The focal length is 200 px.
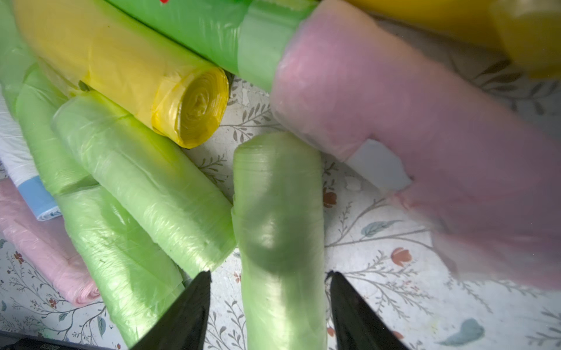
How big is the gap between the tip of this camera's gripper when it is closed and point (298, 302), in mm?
21

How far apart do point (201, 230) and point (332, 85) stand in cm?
9.8

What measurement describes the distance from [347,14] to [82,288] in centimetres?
25.7

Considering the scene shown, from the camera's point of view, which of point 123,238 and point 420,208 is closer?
point 420,208

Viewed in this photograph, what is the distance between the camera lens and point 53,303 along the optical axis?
27.3 centimetres

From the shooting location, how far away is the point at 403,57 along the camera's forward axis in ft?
0.23

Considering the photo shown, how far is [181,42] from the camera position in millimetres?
109

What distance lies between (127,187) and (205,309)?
81 mm

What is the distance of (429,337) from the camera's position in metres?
0.13

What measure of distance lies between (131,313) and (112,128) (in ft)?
0.41

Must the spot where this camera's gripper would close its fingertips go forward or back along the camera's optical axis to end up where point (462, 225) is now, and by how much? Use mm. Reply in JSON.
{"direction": "back", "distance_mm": 18}

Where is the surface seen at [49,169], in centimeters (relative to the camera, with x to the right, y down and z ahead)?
(-15.9, -0.1, 14.1)

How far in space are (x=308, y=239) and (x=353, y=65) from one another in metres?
0.08

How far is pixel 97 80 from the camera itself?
0.11 meters

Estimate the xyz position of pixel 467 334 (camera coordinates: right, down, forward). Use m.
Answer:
(0.123, 0.096, 0.124)

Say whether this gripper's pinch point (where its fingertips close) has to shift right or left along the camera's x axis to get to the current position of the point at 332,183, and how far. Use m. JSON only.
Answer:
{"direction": "right", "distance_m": 0.040}

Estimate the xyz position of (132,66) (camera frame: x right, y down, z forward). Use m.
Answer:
(-0.073, -0.051, 0.103)

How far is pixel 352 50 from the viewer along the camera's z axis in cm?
7.3

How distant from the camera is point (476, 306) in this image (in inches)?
4.68

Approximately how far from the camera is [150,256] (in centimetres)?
15.5

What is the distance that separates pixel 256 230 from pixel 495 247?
0.10 metres

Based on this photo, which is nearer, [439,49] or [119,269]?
[439,49]

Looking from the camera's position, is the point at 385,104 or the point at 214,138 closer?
the point at 385,104

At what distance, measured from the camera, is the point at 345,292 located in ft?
0.26

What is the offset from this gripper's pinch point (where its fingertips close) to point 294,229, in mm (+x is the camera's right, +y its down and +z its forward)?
(11, -24, 3)

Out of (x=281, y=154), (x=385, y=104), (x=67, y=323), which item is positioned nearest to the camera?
(x=385, y=104)

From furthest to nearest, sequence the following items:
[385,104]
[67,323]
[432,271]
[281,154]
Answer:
[67,323] → [432,271] → [281,154] → [385,104]
